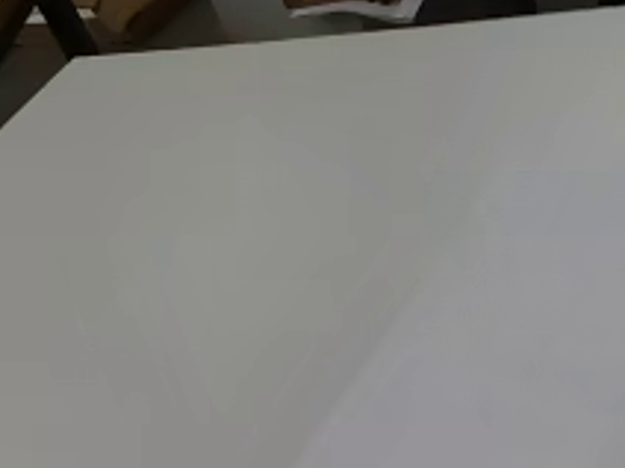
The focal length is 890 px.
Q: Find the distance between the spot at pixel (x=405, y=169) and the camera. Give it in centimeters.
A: Its depth is about 49.4 cm.
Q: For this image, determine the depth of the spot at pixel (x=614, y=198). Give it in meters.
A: About 0.421 m.
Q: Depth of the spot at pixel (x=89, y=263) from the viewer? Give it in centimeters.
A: Close to 53.2 cm.
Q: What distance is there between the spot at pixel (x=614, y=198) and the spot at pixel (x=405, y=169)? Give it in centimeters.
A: About 11.8 cm.
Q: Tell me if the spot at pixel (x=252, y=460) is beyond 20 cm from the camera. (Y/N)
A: Y
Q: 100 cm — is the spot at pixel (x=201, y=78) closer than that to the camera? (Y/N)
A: Y
